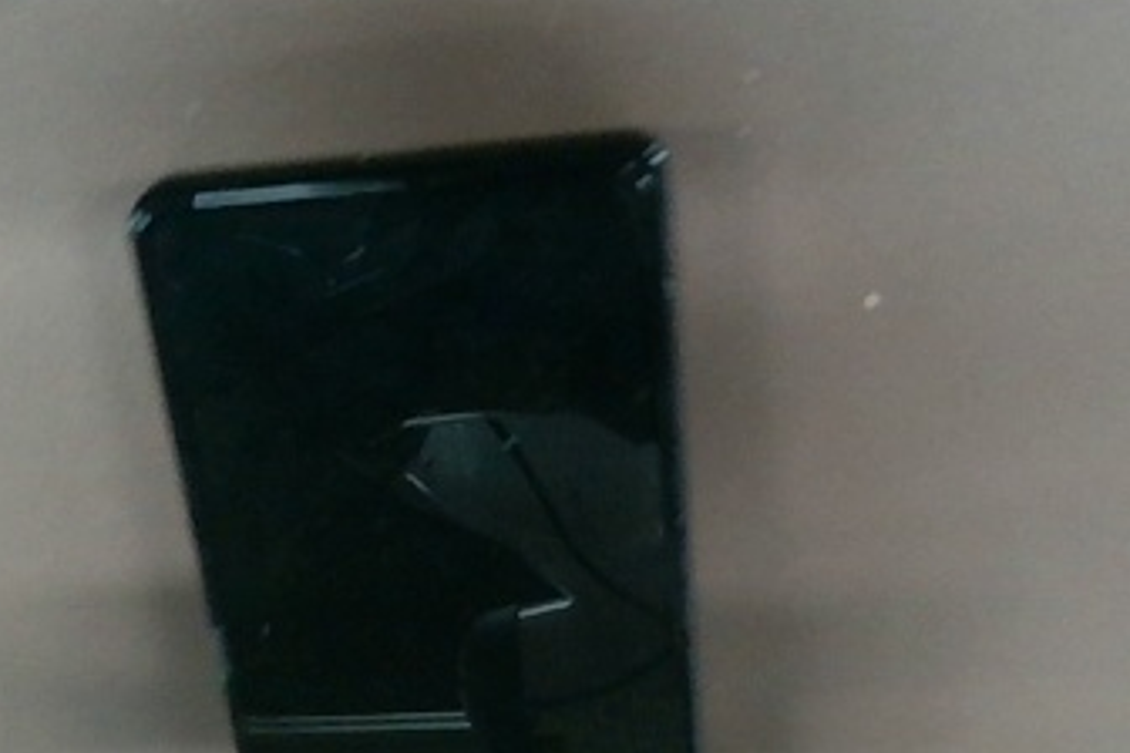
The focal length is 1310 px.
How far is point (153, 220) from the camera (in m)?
0.17
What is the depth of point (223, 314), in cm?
17.5
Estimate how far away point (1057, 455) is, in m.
0.20
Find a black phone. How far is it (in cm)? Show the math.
Location: (422, 364)
Opposite edges: (220, 630), (687, 594)
Apparent span = sqrt((687 - 220)**2 + (630 - 594)**2) = 468 px
Physical span ~ 6.9 cm
Distance = focal length * physical span / apparent span = 1310 * 6.9 / 468 = 19.3 cm
